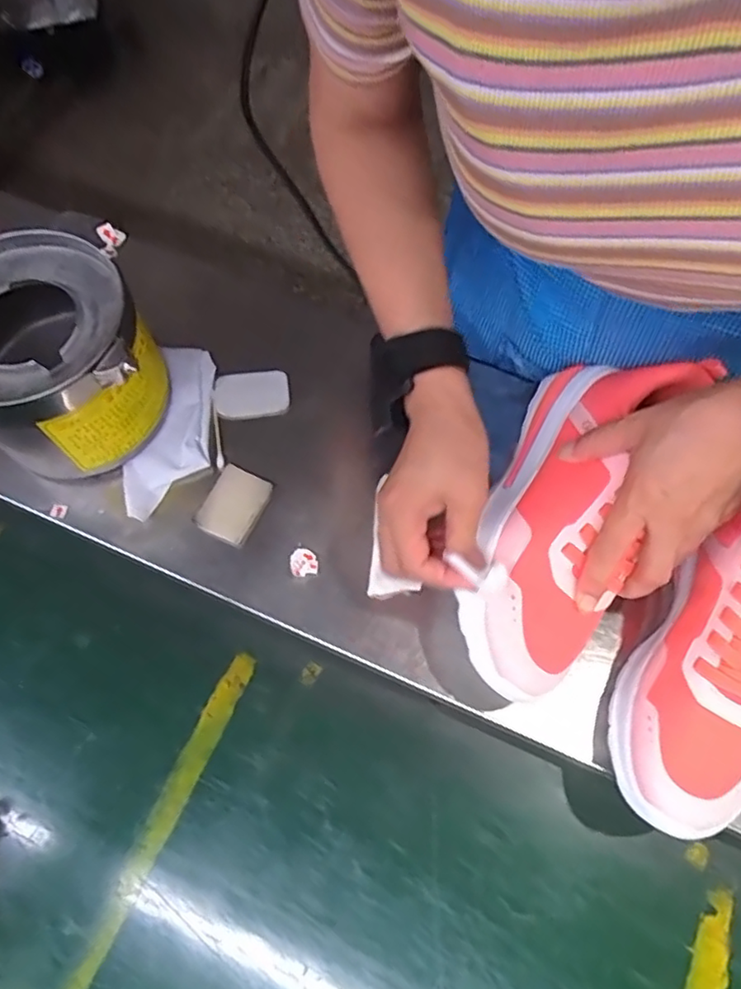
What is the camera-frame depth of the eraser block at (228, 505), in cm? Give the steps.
Edges: (252, 474), (215, 538)
True span parallel to the image plane: about 5.6 cm
Apparent span = sqrt((252 - 215)^2 + (538 - 474)^2) = 74 px
Focal length: about 620 px
Depth = focal length * true span / apparent span = 620 * 5.6 / 74 = 46.9 cm
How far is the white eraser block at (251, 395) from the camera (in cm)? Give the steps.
Edges: (212, 399), (289, 392)
True span parallel to the image plane: about 6.4 cm
Apparent span = sqrt((289 - 212)^2 + (399 - 392)^2) = 77 px
Depth = focal length * true span / apparent span = 620 * 6.4 / 77 = 51.5 cm
